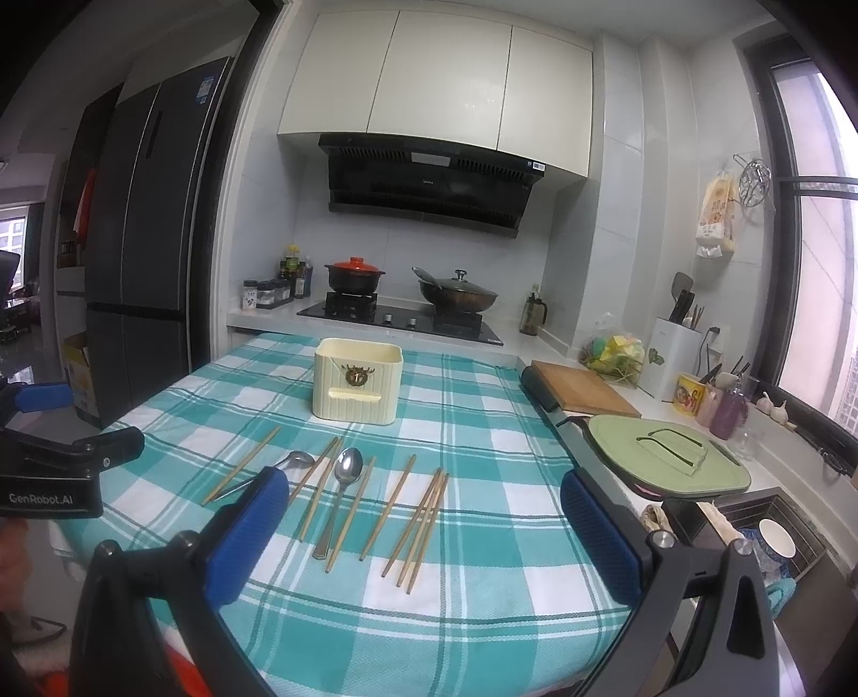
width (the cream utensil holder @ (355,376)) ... 155 mm
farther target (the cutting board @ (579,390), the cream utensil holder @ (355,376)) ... the cutting board
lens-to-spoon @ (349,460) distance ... 456 mm
